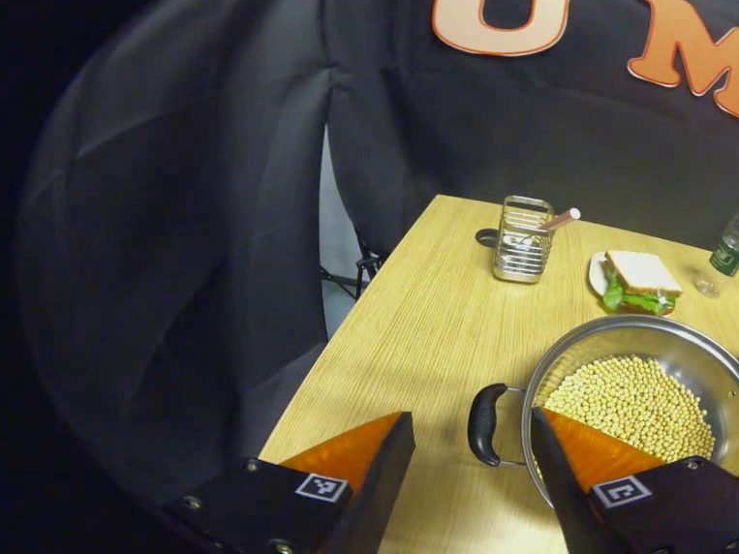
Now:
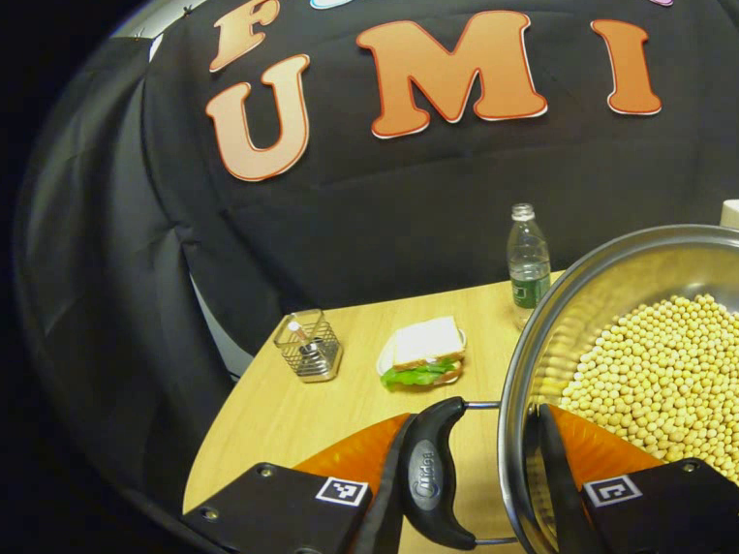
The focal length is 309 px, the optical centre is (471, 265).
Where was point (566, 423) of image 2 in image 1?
on the gripper
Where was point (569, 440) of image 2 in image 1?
on the gripper
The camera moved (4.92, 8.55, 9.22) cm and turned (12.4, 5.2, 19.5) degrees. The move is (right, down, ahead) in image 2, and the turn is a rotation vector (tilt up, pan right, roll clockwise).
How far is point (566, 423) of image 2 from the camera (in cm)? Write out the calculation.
Same point in image 1: it moves with the camera, so can't triangulate
Depth by eye ≈ 10.4 cm
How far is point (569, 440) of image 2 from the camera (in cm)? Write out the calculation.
Same point in image 1: it moves with the camera, so can't triangulate
Depth by eye ≈ 9.2 cm
